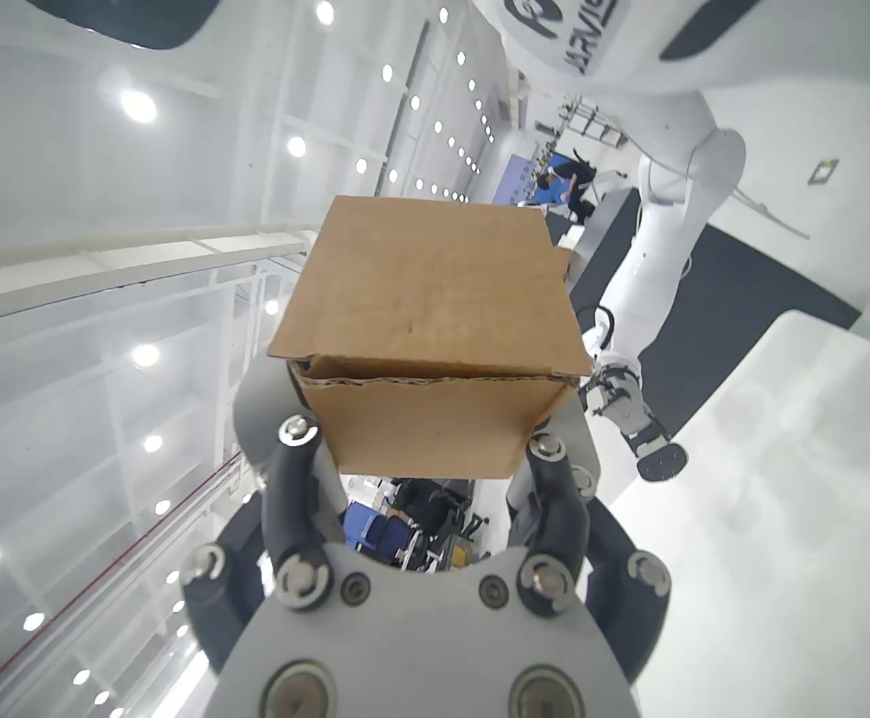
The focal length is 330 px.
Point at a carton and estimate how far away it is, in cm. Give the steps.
Pixel: (429, 319)
Opposite edges: (275, 333), (583, 342)
Size in pixels = √((583 - 275)² + (342 - 333)²) = 308 px
Physical size ≈ 8.0 cm
Distance = focal length × physical size / size in pixels = 330 × 8.0 / 308 = 8.6 cm
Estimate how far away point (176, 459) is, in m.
6.227
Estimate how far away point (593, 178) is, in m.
4.420
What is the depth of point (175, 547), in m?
6.099
